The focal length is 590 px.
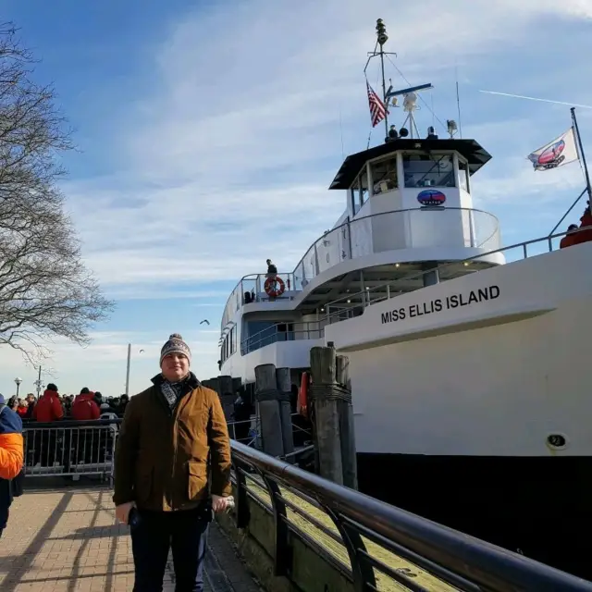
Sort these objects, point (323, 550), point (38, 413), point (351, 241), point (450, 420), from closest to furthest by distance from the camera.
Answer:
point (323, 550) < point (450, 420) < point (38, 413) < point (351, 241)

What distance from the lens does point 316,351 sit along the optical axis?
22.5 ft

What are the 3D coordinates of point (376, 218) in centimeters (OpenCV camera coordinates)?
(177, -169, 1294)

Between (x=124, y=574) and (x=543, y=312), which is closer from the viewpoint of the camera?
(x=124, y=574)

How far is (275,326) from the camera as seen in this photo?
15.9 meters

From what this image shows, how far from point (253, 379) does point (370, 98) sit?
861 cm

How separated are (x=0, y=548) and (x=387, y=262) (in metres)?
8.51

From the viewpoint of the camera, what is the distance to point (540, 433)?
6855mm

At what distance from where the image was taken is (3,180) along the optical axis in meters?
16.6

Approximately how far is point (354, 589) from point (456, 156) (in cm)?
1246

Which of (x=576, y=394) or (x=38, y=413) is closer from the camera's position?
(x=576, y=394)

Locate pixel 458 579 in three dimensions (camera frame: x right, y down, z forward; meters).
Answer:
(0.44, 0.77, 1.61)

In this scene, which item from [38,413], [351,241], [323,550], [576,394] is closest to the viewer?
[323,550]

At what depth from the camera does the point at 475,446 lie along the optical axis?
762cm

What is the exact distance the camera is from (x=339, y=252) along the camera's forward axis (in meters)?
13.6

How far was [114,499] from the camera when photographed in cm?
301

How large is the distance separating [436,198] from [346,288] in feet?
9.91

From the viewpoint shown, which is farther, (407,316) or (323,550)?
(407,316)

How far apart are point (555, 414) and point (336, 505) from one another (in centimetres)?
509

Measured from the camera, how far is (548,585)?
1.25m

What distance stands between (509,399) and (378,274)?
20.0ft

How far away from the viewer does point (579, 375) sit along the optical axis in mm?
6562

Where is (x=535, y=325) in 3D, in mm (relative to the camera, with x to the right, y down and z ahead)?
(2864, 349, 7086)
